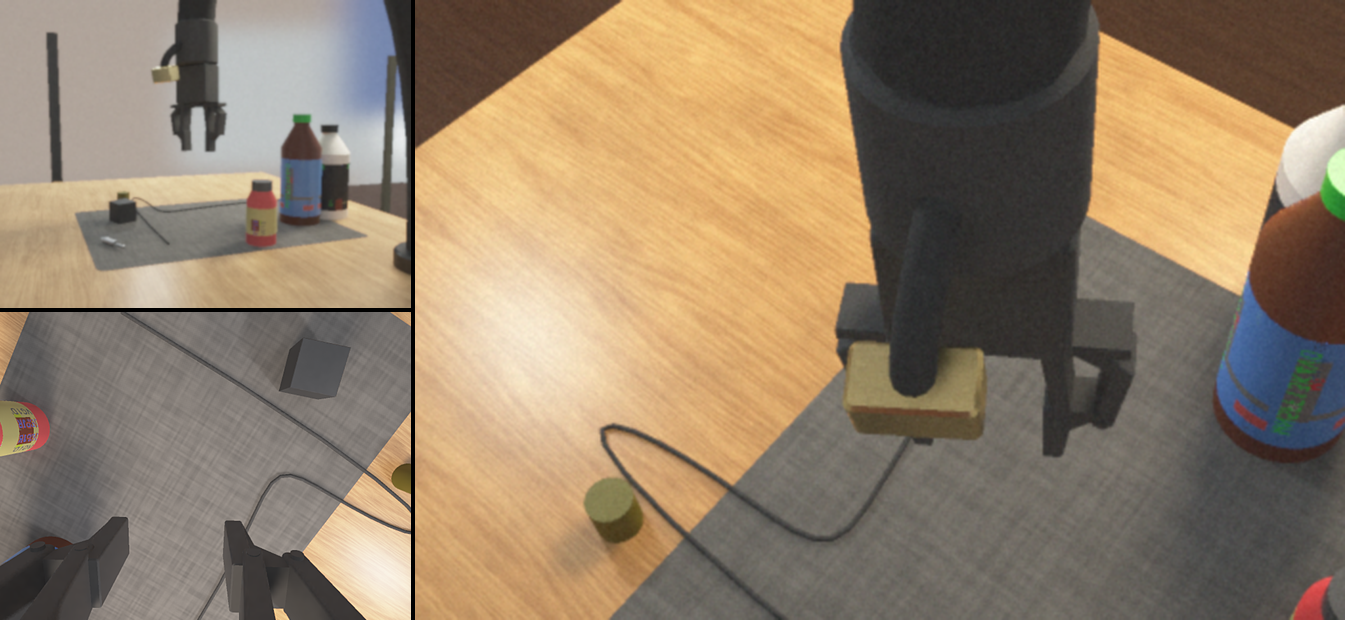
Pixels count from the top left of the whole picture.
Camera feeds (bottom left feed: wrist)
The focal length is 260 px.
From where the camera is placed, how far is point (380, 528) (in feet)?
0.763

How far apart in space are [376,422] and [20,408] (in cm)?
28.7

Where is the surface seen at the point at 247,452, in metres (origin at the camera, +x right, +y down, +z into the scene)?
(0.037, -0.011, 0.223)

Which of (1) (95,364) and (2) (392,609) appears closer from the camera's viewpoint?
(1) (95,364)

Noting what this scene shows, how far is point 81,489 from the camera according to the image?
0.235 metres

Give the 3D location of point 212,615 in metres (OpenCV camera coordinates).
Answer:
(0.007, 0.150, 0.257)

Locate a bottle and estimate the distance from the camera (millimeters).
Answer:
(7,428), 178 millimeters

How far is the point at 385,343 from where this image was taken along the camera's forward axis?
20.2 cm

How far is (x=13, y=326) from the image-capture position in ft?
0.687

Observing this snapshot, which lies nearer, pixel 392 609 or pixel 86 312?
pixel 86 312

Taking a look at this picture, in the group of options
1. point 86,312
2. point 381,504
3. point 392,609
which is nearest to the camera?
point 86,312

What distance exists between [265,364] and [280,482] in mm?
100

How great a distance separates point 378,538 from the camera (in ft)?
0.770

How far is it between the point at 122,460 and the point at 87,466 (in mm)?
34

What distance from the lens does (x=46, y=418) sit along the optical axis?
0.222m

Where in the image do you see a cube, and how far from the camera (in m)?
(314, 369), 0.177 m

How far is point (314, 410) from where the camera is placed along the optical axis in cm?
21.4

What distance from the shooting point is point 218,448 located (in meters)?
0.223

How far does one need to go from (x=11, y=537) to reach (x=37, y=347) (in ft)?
0.590
